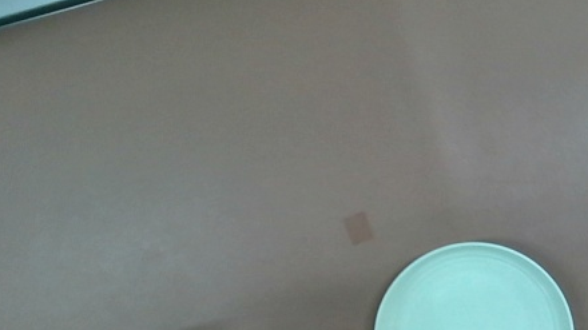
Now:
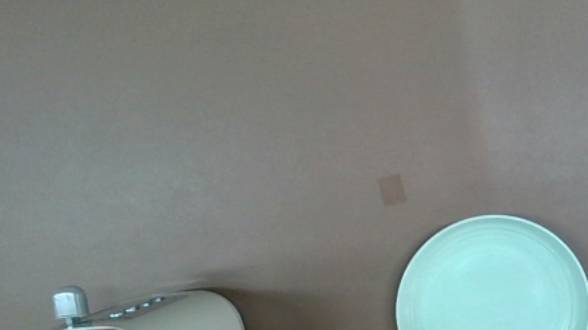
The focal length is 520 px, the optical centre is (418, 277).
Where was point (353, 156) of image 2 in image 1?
[316, 199]
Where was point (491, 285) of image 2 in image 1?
[469, 313]
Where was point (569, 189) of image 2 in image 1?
[537, 207]
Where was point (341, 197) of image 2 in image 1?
[309, 240]
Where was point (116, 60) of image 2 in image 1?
[76, 131]
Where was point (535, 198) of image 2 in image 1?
[503, 221]
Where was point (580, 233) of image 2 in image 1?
[554, 251]
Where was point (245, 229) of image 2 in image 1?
[217, 282]
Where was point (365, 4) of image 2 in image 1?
[311, 48]
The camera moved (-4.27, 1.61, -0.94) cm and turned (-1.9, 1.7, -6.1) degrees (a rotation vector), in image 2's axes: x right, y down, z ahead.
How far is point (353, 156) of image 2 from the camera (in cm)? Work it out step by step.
Match in image 1: (316, 199)
Lens distortion: small
Without the rotation = (316, 199) rotated by (1.9, -1.7, 6.1) degrees = (309, 169)
Parallax in x = 309 - 353 = -44 px
Pixels from centre = 309 - 418 = -109 px
Depth = (focal length * move right - pixels from centre * move ahead) / parallax = (520 * (-4.27) - (-109) * (-0.94)) / (-44) = (-2220.4 - 102.46) / (-44) = -2322.86 / (-44) = 52.8 cm
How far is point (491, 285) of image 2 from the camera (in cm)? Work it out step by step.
Match in image 1: (469, 313)
Lens distortion: small
Without the rotation = (469, 313) rotated by (1.9, -1.7, 6.1) degrees = (450, 300)
Parallax in x = 450 - 491 = -41 px
Pixels from centre = 450 - 418 = 32 px
Depth = (focal length * move right - pixels from centre * move ahead) / parallax = (520 * (-4.27) - 32 * (-0.94)) / (-41) = (-2220.4 - (-30.08)) / (-41) = -2190.32 / (-41) = 53.4 cm
